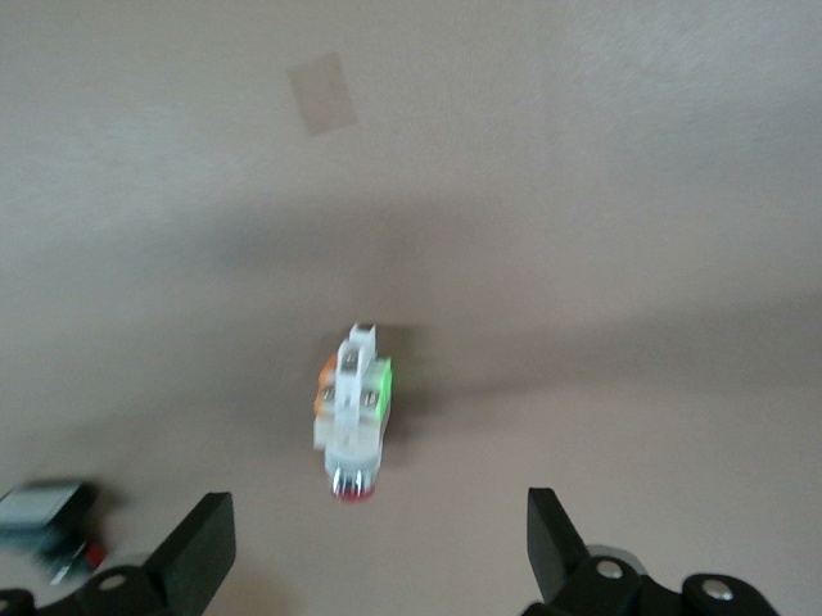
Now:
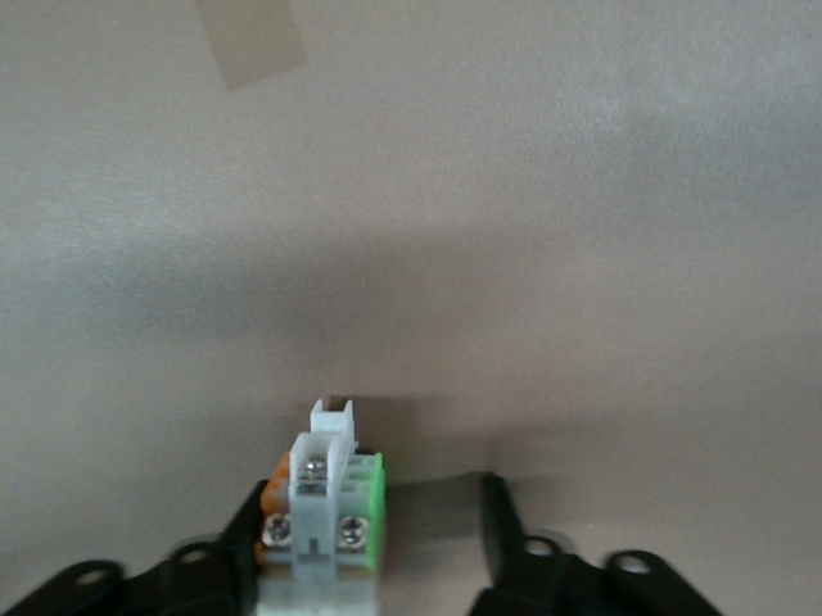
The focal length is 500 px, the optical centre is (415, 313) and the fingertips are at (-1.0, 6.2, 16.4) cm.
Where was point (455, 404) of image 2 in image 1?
[439, 332]
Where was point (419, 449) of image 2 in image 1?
[414, 361]
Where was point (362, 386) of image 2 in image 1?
[381, 318]
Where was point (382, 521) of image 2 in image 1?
[387, 396]
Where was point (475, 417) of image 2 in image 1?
[452, 341]
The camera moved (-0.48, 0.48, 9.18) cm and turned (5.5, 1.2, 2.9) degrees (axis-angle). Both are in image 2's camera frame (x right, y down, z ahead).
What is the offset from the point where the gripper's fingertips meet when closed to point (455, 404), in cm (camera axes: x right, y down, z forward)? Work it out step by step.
Same point in image 1: (439, 332)
Lens distortion: small
With the camera's turn undone = (439, 332) rotated by (-5.5, -1.2, -2.9) degrees = (431, 379)
Parallax in y = 379 - 404 = -25 px
Pixels from centre = 379 - 313 = 66 px
Depth = (focal length * move down - pixels from centre * move ahead) / parallax = (500 * 0.48 - 66 * 9.18) / (-25) = (240 - 605.88) / (-25) = -365.88 / (-25) = 14.6 cm
Right of the camera = (x - centre x) * depth / focal length = (455 - 415) * 14.6 / 500 = 1.2 cm
Down from the camera = (y - centre y) * depth / focal length = (404 - 313) * 14.6 / 500 = 2.7 cm
From the fingertips = (right, down, depth) - fingertips = (1.2, 2.7, 14.6) - (-1.0, 6.2, 16.4) = (2.2, -3.5, -1.8) cm
Between the fingers? no
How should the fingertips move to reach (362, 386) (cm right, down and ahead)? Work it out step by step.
Same point in image 1: (381, 318)
Lens distortion: small
With the camera's turn undone = (381, 318) rotated by (-5.5, -1.2, -2.9) degrees = (372, 368)
Parallax in y = 368 - 386 = -18 px
Pixels from centre = 368 - 313 = 55 px
Depth = (focal length * move down - pixels from centre * move ahead) / parallax = (500 * 0.48 - 55 * 9.18) / (-18) = (240 - 504.9) / (-18) = -264.9 / (-18) = 14.7 cm
Right of the camera = (x - centre x) * depth / focal length = (362 - 415) * 14.7 / 500 = -1.6 cm
Down from the camera = (y - centre y) * depth / focal length = (386 - 313) * 14.7 / 500 = 2.1 cm
From the fingertips = (right, down, depth) - fingertips = (-1.6, 2.1, 14.7) - (-1.0, 6.2, 16.4) = (-0.6, -4.1, -1.7) cm
Between the fingers? no
